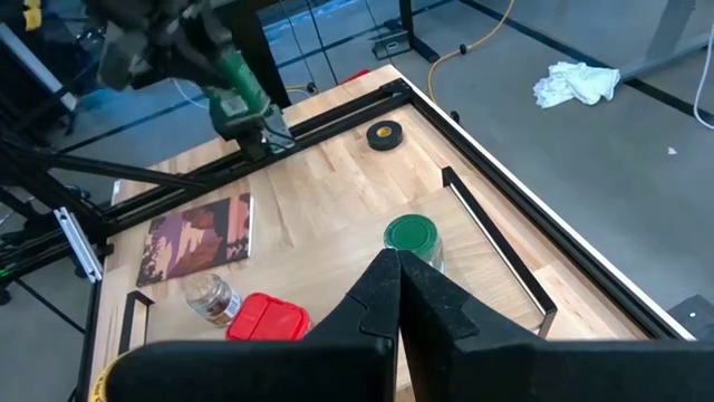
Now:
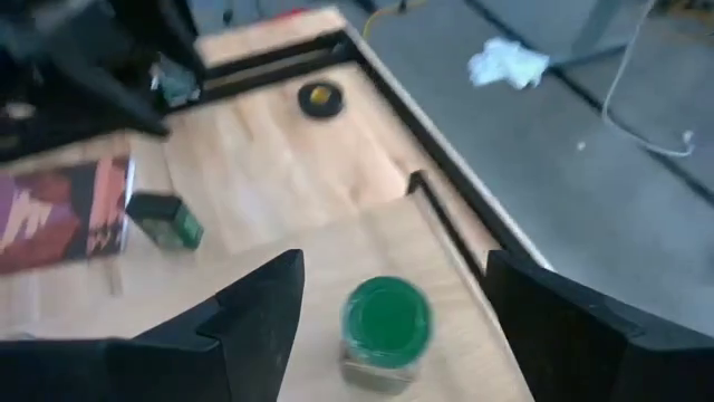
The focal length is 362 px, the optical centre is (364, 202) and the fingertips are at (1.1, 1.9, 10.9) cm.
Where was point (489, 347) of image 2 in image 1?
[506, 282]
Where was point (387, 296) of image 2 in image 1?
[411, 223]
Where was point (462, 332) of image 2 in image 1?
[486, 273]
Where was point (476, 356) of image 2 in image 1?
[496, 288]
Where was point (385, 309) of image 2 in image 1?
[410, 229]
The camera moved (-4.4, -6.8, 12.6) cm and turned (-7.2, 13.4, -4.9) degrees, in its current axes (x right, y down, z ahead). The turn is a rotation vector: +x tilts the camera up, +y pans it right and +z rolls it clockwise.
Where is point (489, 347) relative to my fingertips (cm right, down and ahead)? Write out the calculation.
Match in image 1: (506, 282)
Lens distortion: small
With the camera's turn undone = (506, 282) rotated by (7.2, -13.4, 4.9) degrees = (408, 239)
Shift in y = 239 − 347 = -108 px
Pixels from centre = 239 − 202 = 37 px
Depth = (focal length × move down − pixels from centre × move ahead) / shift = (362 × (-6.8) − 37 × 12.6) / (-108) = (-2461.6 − 466.2) / (-108) = -2927.8 / (-108) = 27.1 cm
Right of the camera = (x − centre x) × depth / focal length = (489 − 364) × 27.1 / 362 = 9.4 cm
Down from the camera = (y − centre y) × depth / focal length = (347 − 202) × 27.1 / 362 = 10.9 cm
From the fingertips = (right, down, depth) − fingertips = (9.4, 10.9, 27.1) − (1.1, 1.9, 10.9) = (8.3, 9.0, 16.2) cm
Between the fingers? no
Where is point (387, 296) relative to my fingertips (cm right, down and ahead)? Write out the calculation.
Match in image 1: (411, 223)
Lens distortion: small
With the camera's turn undone = (411, 223) rotated by (7.2, -13.4, 4.9) degrees = (326, 178)
Shift in y = 178 − 296 = -118 px
Pixels from centre = 178 − 202 = -24 px
Depth = (focal length × move down − pixels from centre × move ahead) / shift = (362 × (-6.8) − (-24) × 12.6) / (-118) = (-2461.6 − (-302.4)) / (-118) = -2159.2 / (-118) = 18.3 cm
Right of the camera = (x − centre x) × depth / focal length = (387 − 364) × 18.3 / 362 = 1.2 cm
Down from the camera = (y − centre y) × depth / focal length = (296 − 202) × 18.3 / 362 = 4.8 cm
From the fingertips = (right, down, depth) − fingertips = (1.2, 4.8, 18.3) − (1.1, 1.9, 10.9) = (0.1, 2.9, 7.4) cm
Between the fingers? no
